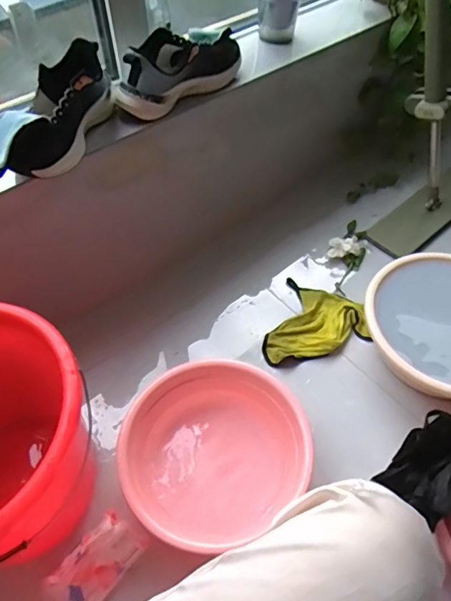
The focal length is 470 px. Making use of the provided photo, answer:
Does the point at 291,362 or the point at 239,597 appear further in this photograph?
the point at 291,362

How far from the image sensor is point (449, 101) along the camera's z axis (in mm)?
1026

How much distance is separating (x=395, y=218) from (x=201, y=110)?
23.11 inches

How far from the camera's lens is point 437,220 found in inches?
47.50

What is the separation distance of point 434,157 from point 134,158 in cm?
74.2

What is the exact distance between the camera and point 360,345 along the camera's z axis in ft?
3.21

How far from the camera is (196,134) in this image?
4.144ft

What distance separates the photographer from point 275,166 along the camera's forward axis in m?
1.31

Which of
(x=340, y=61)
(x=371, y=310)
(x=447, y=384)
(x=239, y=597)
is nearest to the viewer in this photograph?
(x=239, y=597)

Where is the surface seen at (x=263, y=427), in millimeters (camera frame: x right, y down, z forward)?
(67, 225, 827)

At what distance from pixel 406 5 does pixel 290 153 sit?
42.5 cm

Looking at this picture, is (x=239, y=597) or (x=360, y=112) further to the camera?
(x=360, y=112)

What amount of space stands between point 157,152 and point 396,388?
32.26 inches

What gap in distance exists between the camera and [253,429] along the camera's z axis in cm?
83.0

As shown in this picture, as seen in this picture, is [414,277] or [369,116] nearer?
[414,277]

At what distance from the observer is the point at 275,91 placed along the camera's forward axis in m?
1.30

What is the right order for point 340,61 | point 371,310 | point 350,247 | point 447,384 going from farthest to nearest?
point 340,61, point 350,247, point 371,310, point 447,384

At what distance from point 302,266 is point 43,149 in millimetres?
1233

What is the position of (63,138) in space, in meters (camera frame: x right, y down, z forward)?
(-0.262, -0.262, 0.755)

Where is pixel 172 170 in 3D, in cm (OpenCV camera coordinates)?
(-13.9, -34.3, 123.4)

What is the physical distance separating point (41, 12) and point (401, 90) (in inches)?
35.68

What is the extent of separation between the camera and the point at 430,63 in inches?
39.40

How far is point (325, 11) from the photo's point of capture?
1.14 meters
